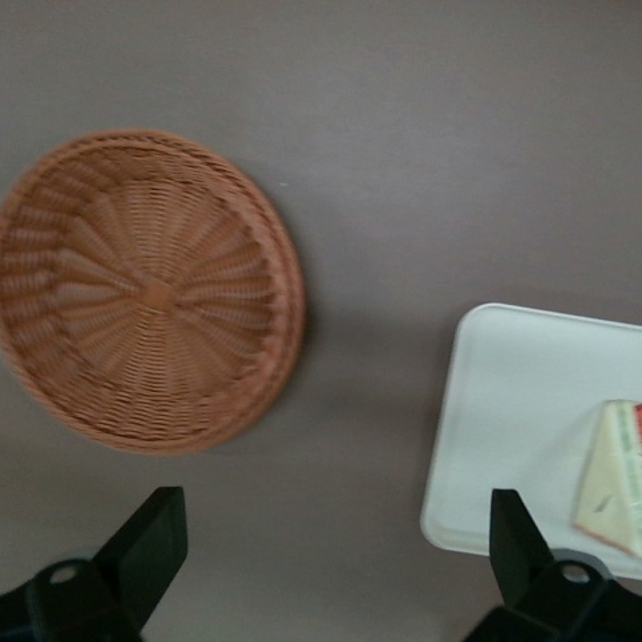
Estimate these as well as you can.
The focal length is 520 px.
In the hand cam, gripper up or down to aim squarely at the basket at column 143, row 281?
Up
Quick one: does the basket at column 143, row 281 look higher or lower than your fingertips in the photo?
Higher
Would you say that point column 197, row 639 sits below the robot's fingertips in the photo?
Yes
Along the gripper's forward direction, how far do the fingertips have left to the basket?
35.0 cm
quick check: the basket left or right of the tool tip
Left
